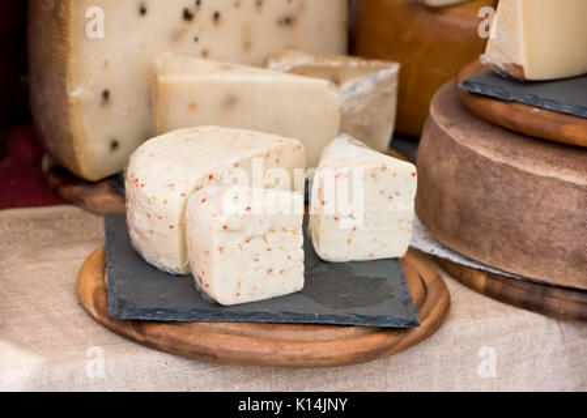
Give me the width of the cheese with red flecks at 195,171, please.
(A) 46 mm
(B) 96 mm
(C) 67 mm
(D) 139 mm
(D) 139 mm
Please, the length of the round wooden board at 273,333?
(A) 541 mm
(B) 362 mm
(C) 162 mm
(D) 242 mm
(D) 242 mm
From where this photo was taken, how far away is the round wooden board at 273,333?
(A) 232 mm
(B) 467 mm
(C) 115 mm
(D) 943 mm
(D) 943 mm
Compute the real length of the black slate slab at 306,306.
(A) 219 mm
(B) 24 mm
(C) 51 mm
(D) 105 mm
(A) 219 mm
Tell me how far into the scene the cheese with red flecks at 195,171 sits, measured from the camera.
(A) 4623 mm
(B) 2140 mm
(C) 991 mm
(C) 991 mm
